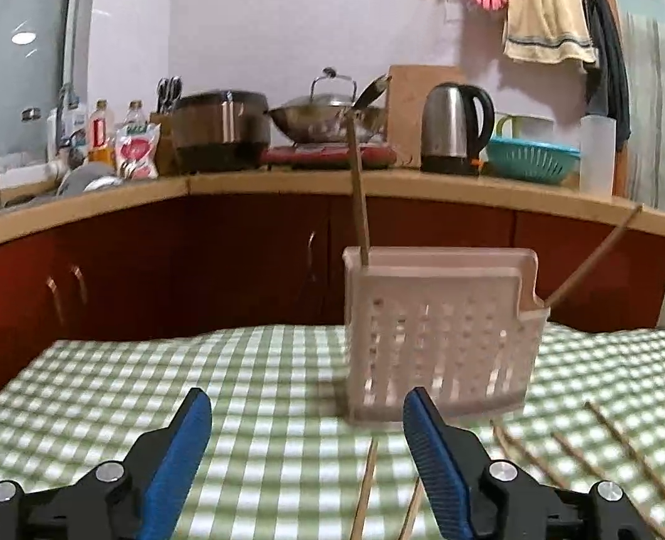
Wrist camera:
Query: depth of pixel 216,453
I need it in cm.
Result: 28.0
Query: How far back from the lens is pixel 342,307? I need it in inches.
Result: 32.2
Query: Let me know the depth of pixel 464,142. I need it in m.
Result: 0.831
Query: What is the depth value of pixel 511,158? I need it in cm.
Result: 89.0
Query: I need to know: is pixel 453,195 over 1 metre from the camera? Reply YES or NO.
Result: NO
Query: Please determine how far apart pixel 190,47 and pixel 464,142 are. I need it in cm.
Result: 122.7
